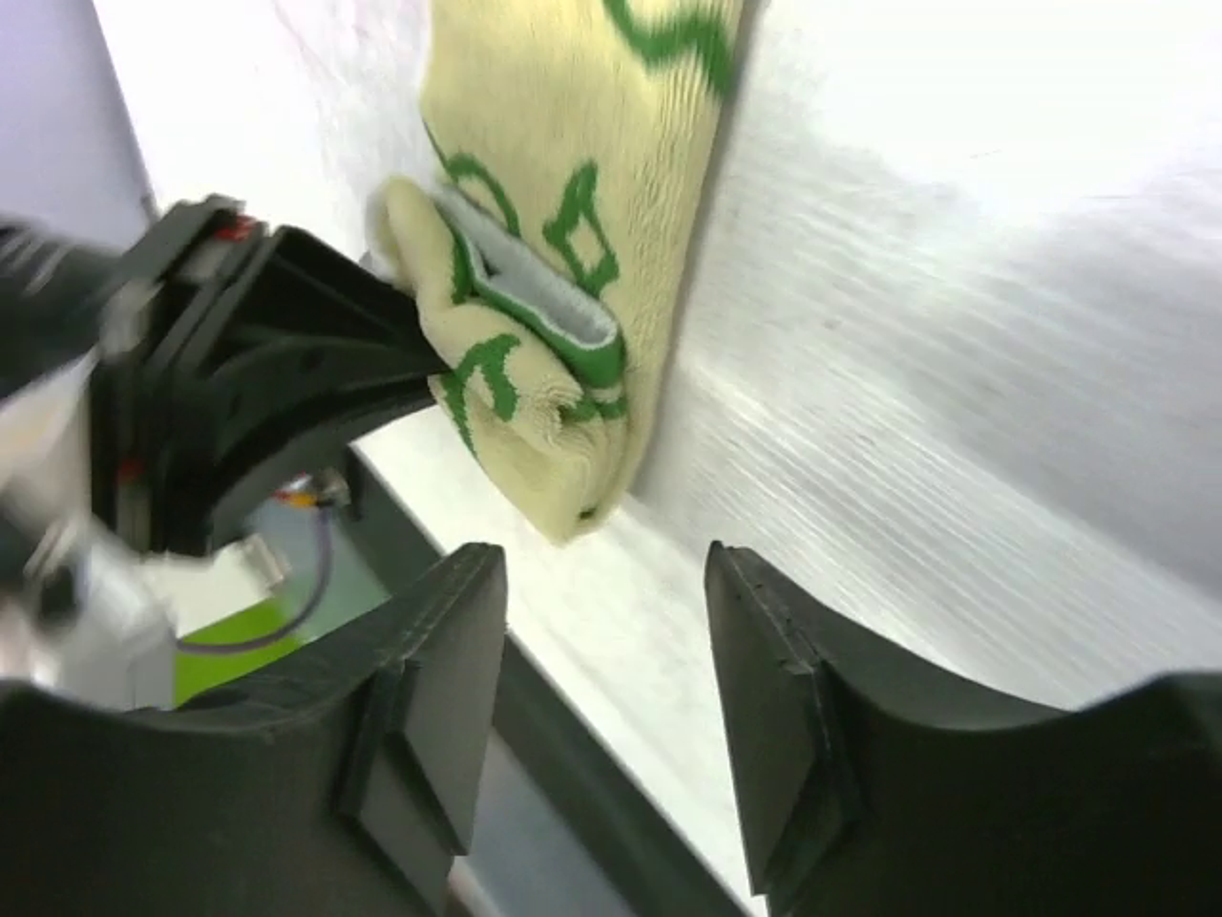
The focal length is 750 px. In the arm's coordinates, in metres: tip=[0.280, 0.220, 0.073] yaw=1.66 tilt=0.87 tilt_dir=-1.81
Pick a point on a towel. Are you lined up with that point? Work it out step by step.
Towel: pixel (569, 113)
Where the gripper would land if lowered vertically: (802, 424)
Error right in the image ≈ -0.079 m
Error up in the image ≈ 0.061 m
Image right, in the arm's axes = (cos(yaw), sin(yaw)) = (cos(1.66), sin(1.66)) = (-0.089, 0.996)
Image up, in the arm's axes = (-sin(yaw), cos(yaw)) = (-0.996, -0.089)
Move = error right × image right + error up × image up = -0.079 × (-0.089, 0.996) + 0.061 × (-0.996, -0.089) = (-0.054, -0.084) m
Target = tip + move = (0.280, 0.220) + (-0.054, -0.084) = (0.226, 0.136) m
Distance to move = √((-0.054)² + (-0.084)²) = 0.100 m
Lined up (within 0.02 m)? 0.100 ≥ 0.02, so no
